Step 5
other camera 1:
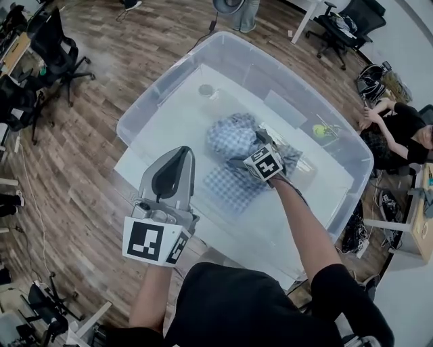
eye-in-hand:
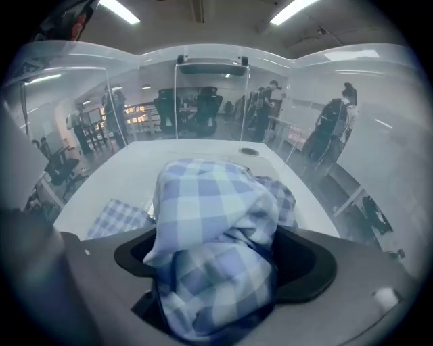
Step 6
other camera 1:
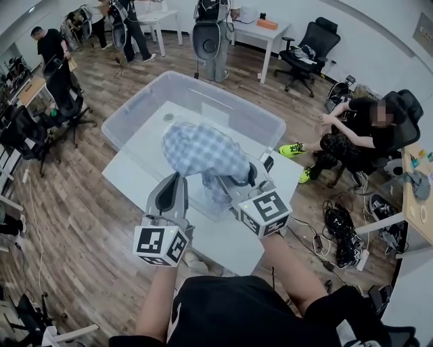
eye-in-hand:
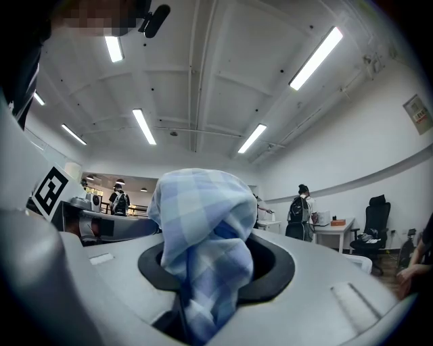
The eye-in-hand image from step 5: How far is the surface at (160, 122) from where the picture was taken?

100.7 cm

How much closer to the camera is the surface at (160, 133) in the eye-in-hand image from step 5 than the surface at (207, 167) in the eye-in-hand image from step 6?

276.8 cm

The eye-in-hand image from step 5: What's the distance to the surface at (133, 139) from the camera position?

105.7 cm

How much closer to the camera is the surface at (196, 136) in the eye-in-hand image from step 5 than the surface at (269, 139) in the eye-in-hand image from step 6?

181.0 cm

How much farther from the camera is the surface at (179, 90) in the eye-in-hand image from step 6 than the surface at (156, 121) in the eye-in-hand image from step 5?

78.2 cm

